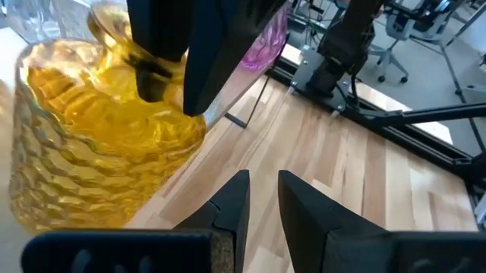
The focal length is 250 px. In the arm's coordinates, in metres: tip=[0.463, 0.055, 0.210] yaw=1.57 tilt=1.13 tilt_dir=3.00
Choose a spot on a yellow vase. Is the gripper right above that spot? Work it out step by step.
Yellow vase: pixel (103, 143)
Going straight down, the gripper lands: below the image
Offset right in the image ≈ -0.063 m
Offset up in the image ≈ -0.009 m (measured in the arm's xy plane; from this camera angle, the point appears above the landing spot)
Image right, in the arm's axes = (cos(yaw), sin(yaw)) = (cos(1.57), sin(1.57)) = (0.001, 1.000)
Image up, in the arm's axes = (-sin(yaw), cos(yaw)) = (-1.000, 0.001)
Move = offset right × image right + offset up × image up = -0.063 × (0.001, 1.000) + (-0.009) × (-1.000, 0.001) = (0.009, -0.063) m
New position = tip + move = (0.463, 0.055) + (0.009, -0.063) = (0.472, -0.008) m
Distance to move = √(0.009² + (-0.063)²) = 0.064 m
Lined up (within 0.02 m)? 0.064 ≥ 0.02, so no
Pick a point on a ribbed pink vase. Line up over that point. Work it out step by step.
Ribbed pink vase: pixel (260, 55)
Going straight down, the gripper lands: below the image
Offset right in the image ≈ 0.018 m
Offset up in the image ≈ 0.186 m
Image right, in the arm's axes = (cos(yaw), sin(yaw)) = (cos(1.57), sin(1.57)) = (0.001, 1.000)
Image up, in the arm's axes = (-sin(yaw), cos(yaw)) = (-1.000, 0.001)
Move = offset right × image right + offset up × image up = 0.018 × (0.001, 1.000) + 0.186 × (-1.000, 0.001) = (-0.186, 0.018) m
New position = tip + move = (0.463, 0.055) + (-0.186, 0.018) = (0.277, 0.073) m
Distance to move = √((-0.186)² + 0.018²) = 0.187 m
Lined up already (within 0.02 m)? 0.187 ≥ 0.02, so no
